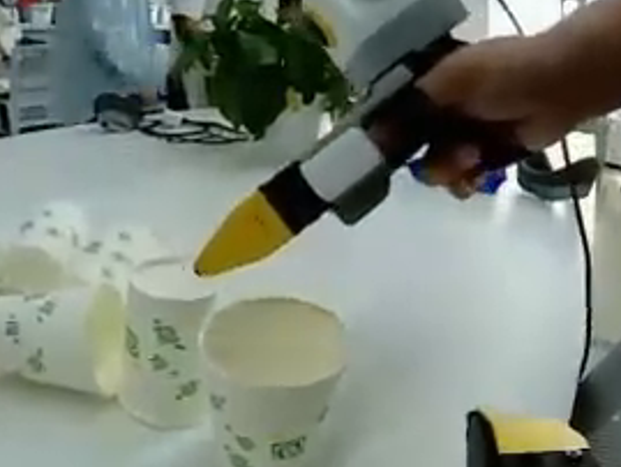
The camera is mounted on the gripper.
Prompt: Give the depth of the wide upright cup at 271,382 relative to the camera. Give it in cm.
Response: Around 20.1cm.

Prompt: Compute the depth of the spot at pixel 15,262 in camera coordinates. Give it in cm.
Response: Maybe 35.7cm.

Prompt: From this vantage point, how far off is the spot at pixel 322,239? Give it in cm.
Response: About 56.5cm.

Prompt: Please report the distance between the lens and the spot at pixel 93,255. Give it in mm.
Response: It's about 345mm away.

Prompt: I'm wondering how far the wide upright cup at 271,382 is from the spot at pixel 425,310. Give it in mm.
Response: It comes to 257mm.

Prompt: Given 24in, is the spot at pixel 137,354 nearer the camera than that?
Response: Yep.

